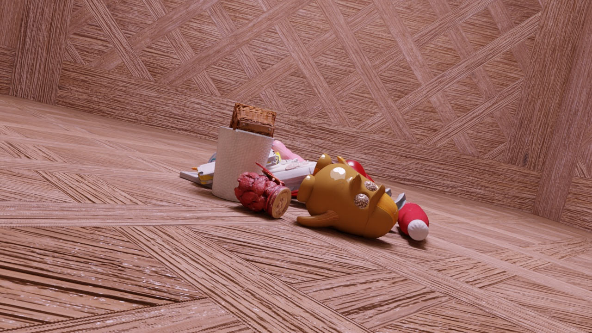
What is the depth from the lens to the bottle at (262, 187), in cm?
91.1
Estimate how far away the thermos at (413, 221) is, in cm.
104.1
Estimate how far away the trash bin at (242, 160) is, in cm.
101.4
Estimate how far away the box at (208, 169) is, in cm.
110.4
